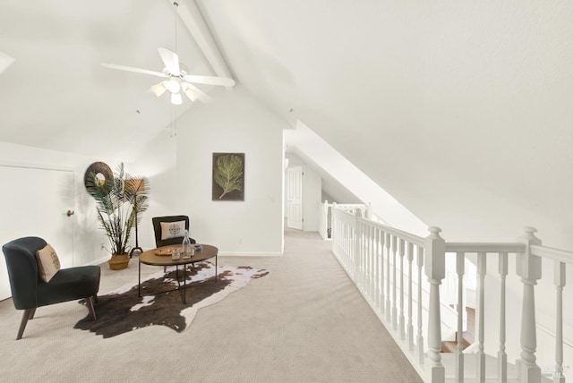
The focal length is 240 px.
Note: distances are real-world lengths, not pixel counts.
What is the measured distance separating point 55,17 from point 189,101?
232 centimetres

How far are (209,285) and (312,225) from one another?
4.71 m

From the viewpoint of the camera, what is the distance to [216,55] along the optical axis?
3.38 metres

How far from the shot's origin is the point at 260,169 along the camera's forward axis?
4.49 metres

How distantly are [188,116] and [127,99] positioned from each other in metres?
1.19

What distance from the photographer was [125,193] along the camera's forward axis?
4.12 m

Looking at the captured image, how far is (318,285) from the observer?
10.1 feet

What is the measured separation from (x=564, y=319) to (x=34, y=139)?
5464 mm

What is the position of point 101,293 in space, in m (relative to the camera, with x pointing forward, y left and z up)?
(2.81, 2.20, -1.22)

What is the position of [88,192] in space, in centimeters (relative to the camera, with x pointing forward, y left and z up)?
(382, 321, -2)

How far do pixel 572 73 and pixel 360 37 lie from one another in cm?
94

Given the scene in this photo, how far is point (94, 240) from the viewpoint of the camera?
3.98 meters

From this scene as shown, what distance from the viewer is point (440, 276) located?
1283 mm

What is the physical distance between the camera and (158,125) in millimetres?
4391

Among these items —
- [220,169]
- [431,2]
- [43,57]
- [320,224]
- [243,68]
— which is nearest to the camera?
[431,2]

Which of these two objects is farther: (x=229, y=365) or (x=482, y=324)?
(x=229, y=365)

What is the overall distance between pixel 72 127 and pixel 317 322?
12.8 ft

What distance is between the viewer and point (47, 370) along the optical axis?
5.32ft

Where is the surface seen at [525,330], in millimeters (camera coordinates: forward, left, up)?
(1183, -1201, -698)

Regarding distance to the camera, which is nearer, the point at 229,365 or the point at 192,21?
the point at 229,365

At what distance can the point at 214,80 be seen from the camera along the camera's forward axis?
2277 millimetres

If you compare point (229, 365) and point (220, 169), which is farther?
point (220, 169)

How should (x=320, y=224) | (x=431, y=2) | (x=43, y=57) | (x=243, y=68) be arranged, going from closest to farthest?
(x=431, y=2)
(x=43, y=57)
(x=243, y=68)
(x=320, y=224)
